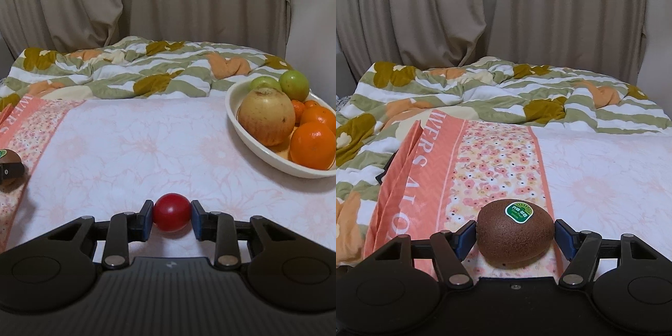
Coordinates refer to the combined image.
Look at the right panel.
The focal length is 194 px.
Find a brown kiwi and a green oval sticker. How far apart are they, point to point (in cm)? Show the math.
Brown kiwi: at (515, 231), depth ≈ 13.0 cm
Green oval sticker: at (519, 211), depth ≈ 13.8 cm
Difference across the image ≈ 1.3 cm
Depth difference = 13.8 − 13.0 = 0.8 cm
Distance = √(difference across the image² + depth difference²) = √(1.3² + 0.8²) = 1.5 cm
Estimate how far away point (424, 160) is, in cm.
23.7
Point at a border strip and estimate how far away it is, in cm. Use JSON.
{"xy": [425, 165], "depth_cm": 23.2}
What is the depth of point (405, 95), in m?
0.674
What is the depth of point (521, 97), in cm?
70.5
